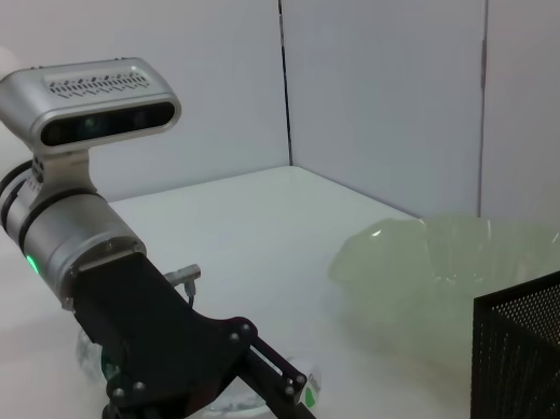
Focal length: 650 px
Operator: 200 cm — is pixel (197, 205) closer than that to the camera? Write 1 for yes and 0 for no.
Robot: 1
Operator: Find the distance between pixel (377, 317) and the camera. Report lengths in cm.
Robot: About 55.8 cm.
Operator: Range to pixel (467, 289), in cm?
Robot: Approximately 59.0 cm.
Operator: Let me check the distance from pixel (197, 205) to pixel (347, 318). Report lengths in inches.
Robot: About 14.6 in, straight-line.
